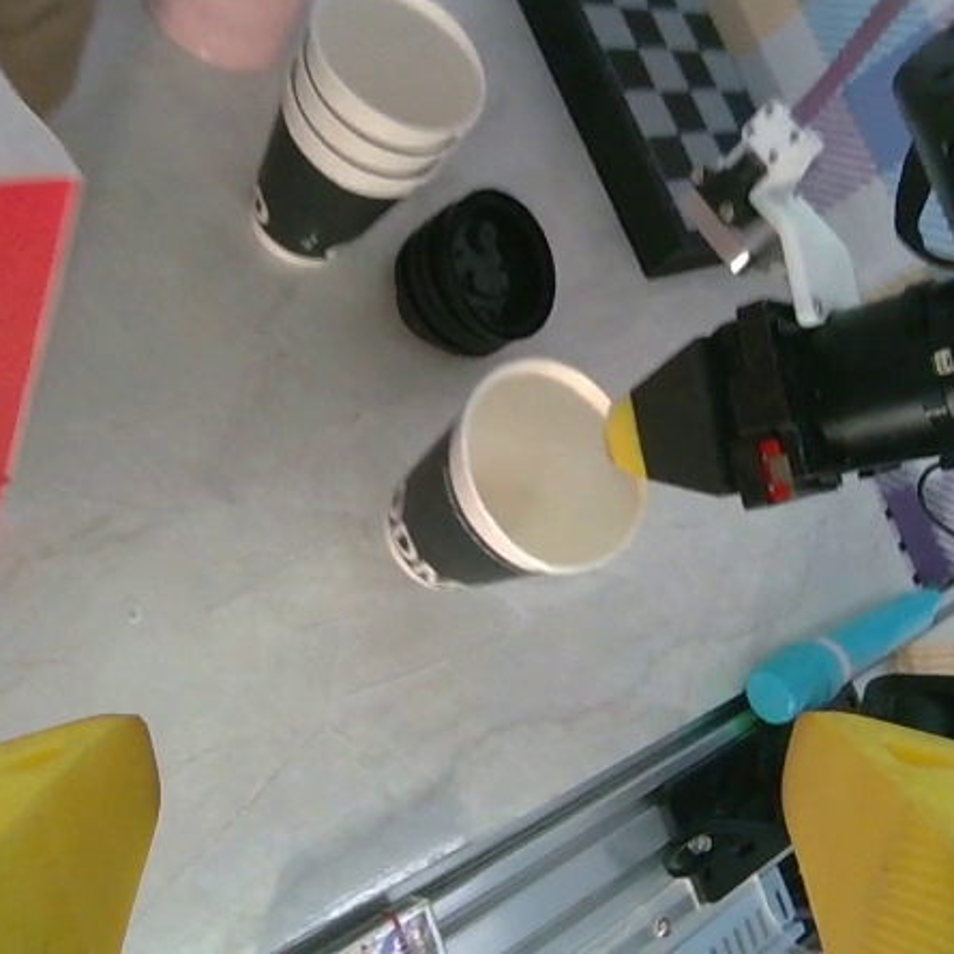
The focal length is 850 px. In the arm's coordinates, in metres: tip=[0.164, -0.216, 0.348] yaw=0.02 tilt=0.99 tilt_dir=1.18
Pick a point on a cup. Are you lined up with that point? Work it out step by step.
Cup: pixel (519, 479)
Where the gripper would land if lowered vertically: (60, 806)
Error right in the picture ≈ 0.145 m
Error up in the picture ≈ 0.129 m
Picture right, in the arm's axes = (cos(yaw), sin(yaw)) = (cos(0.02), sin(0.02)) = (1.000, 0.020)
Picture up, in the arm's axes = (-sin(yaw), cos(yaw)) = (-0.020, 1.000)
Move = error right × picture right + error up × picture up = 0.145 × (1.000, 0.020) + 0.129 × (-0.020, 1.000) = (0.142, 0.132) m
Target = tip + move = (0.164, -0.216) + (0.142, 0.132) = (0.306, -0.084) m
Length of the move = √(0.142² + 0.132²) = 0.194 m
Lined up (within 0.02 m)? 0.194 ≥ 0.02, so no
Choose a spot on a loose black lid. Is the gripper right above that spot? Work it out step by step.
Loose black lid: pixel (474, 269)
Where the gripper would land if lowered vertically: (60, 806)
Error right in the picture ≈ 0.168 m
Error up in the picture ≈ 0.293 m
Picture right, in the arm's axes = (cos(yaw), sin(yaw)) = (cos(0.02), sin(0.02)) = (1.000, 0.020)
Picture up, in the arm's axes = (-sin(yaw), cos(yaw)) = (-0.020, 1.000)
Move = error right × picture right + error up × picture up = 0.168 × (1.000, 0.020) + 0.293 × (-0.020, 1.000) = (0.162, 0.296) m
Target = tip + move = (0.164, -0.216) + (0.162, 0.296) = (0.326, 0.080) m
Length of the move = √(0.162² + 0.296²) = 0.337 m
Lined up (within 0.02 m)? 0.337 ≥ 0.02, so no
